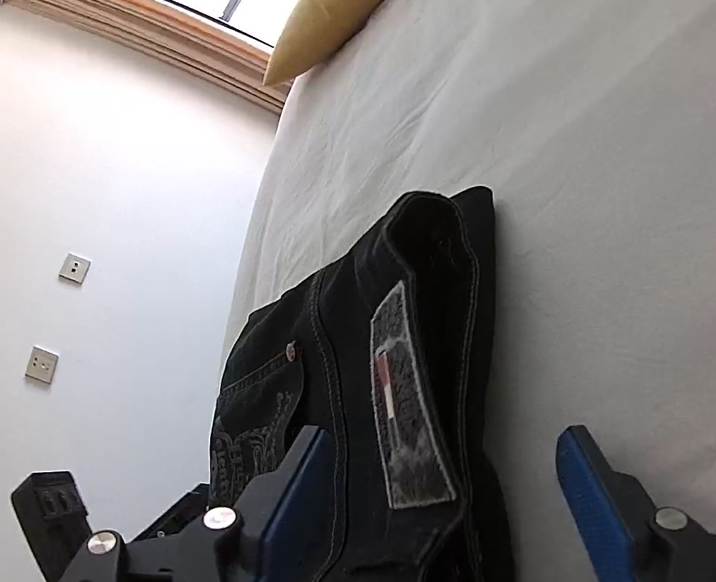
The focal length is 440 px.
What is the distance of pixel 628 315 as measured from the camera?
12.7cm

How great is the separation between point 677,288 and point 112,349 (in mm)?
1315

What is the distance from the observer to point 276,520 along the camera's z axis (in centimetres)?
8.2

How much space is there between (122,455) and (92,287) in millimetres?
510

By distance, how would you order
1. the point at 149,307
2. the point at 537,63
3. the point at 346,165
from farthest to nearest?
the point at 149,307 > the point at 346,165 > the point at 537,63

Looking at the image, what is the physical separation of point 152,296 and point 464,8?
123.3cm

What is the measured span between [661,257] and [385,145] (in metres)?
0.278

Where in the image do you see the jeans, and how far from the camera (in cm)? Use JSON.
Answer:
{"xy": [398, 409], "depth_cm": 14.3}

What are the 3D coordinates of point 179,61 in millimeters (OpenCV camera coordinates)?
(-962, -1158, 1914)

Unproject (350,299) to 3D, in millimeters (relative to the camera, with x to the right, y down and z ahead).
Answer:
(-4, 4, 202)

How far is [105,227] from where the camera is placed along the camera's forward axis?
1306mm

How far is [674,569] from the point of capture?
5.0 cm

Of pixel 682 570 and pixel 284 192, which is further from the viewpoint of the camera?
pixel 284 192

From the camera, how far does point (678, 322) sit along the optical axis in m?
0.110

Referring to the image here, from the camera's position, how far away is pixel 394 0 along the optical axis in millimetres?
619

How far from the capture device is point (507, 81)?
0.243 metres

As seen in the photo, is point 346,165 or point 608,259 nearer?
point 608,259

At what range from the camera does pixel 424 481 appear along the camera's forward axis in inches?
5.05
